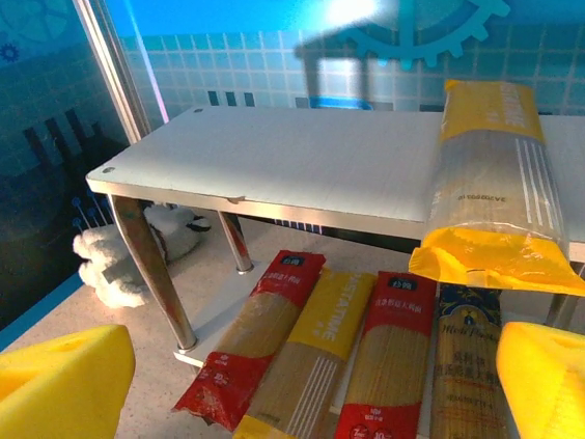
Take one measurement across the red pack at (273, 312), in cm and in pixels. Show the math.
Actual size ~ 27.3 cm
Edges: (204, 418), (312, 254)
Apparent size = sqrt((312 - 204)**2 + (418 - 254)**2) = 196 px
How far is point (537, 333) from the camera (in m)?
0.081
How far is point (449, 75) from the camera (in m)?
0.567
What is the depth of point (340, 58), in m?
0.630
